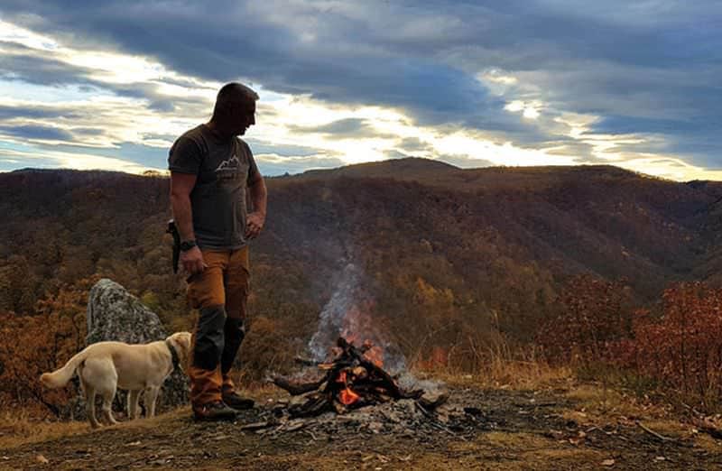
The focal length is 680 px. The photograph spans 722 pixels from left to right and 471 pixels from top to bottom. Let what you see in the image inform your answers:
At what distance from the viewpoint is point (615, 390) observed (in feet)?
23.5

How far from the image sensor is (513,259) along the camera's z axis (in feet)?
96.4

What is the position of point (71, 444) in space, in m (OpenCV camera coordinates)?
(-2.36, 1.71, 5.56)

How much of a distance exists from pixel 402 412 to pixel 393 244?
22.5m

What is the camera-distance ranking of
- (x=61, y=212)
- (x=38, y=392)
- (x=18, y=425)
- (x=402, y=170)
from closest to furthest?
(x=18, y=425) → (x=38, y=392) → (x=61, y=212) → (x=402, y=170)

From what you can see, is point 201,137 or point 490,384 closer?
point 201,137

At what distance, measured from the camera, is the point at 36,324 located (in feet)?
47.0

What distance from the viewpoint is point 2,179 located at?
3170 centimetres

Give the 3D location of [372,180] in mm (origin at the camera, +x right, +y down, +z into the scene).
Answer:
(590, -2902, 35594)

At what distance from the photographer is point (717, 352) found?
7195 millimetres

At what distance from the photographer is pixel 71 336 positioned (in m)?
13.8

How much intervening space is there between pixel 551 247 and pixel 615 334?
21174mm

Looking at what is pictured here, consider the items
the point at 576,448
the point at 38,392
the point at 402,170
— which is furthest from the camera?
the point at 402,170

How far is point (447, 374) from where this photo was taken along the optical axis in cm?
904

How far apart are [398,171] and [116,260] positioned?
27.6 meters

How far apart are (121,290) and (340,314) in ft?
34.4

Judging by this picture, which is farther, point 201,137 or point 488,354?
point 488,354

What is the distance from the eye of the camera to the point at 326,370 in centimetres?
602

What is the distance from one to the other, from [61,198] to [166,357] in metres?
25.5

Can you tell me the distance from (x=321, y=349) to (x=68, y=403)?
440cm

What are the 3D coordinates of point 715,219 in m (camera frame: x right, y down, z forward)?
(21.87, -0.97, 42.03)

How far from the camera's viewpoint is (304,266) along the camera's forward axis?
23.8 metres

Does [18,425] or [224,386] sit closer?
[224,386]
